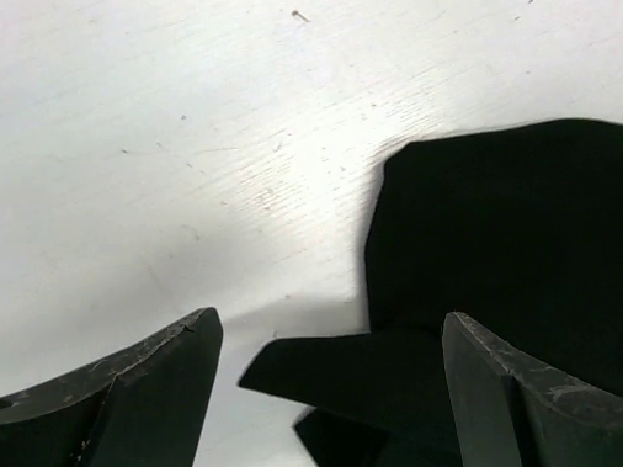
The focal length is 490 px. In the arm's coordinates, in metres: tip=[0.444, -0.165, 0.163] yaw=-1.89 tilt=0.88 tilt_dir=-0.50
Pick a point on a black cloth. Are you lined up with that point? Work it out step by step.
Black cloth: pixel (590, 239)
Going straight down, the gripper lands at: (287, 291)
Gap right in the picture ~ 0.152 m
Gap up in the picture ~ 0.030 m
Picture right, in the arm's axes = (cos(yaw), sin(yaw)) = (cos(-1.89), sin(-1.89)) = (-0.314, -0.949)
Picture up, in the arm's axes = (-sin(yaw), cos(yaw)) = (0.949, -0.314)
Move = gap right * picture right + gap up * picture up = 0.152 * (-0.314, -0.949) + 0.030 * (0.949, -0.314) = (-0.019, -0.154) m
Target = tip + move = (0.444, -0.165) + (-0.019, -0.154) = (0.425, -0.319) m
Distance to move = sqrt((-0.019)**2 + (-0.154)**2) = 0.155 m
Lined up (within 0.02 m)? 0.155 >= 0.02, so no
